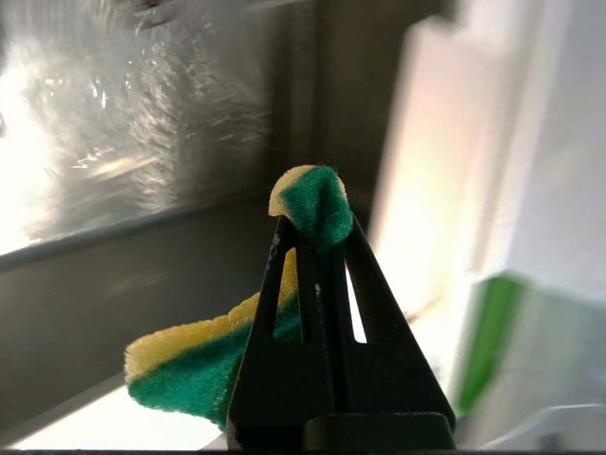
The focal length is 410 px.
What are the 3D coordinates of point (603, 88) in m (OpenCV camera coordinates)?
(0.369, -0.170, 0.530)

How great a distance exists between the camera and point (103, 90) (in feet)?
1.342

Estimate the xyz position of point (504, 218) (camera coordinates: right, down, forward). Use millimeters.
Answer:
(310, -14, 655)

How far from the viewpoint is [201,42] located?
0.480m

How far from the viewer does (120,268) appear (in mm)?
380

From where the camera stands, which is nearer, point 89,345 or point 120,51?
point 89,345

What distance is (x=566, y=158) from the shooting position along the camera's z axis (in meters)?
0.577

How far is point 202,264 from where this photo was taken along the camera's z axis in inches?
15.80

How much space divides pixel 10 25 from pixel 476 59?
0.511 m

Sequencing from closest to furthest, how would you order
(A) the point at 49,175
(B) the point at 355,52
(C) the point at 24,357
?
1. (C) the point at 24,357
2. (A) the point at 49,175
3. (B) the point at 355,52

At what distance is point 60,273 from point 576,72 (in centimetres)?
63.9

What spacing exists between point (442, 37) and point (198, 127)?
0.292 meters

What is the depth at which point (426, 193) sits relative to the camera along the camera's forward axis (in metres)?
0.547

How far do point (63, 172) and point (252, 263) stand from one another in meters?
0.208

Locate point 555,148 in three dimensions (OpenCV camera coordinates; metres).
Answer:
(0.343, -0.107, 0.581)

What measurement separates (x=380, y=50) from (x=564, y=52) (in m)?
0.239

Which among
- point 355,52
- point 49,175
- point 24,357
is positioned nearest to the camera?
point 24,357

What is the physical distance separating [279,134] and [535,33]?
0.354m

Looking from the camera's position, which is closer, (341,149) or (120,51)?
(120,51)

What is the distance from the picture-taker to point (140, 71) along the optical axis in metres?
0.434

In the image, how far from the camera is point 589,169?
56.4 cm

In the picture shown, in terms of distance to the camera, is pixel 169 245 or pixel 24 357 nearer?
pixel 24 357

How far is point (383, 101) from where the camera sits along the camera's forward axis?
0.530 meters
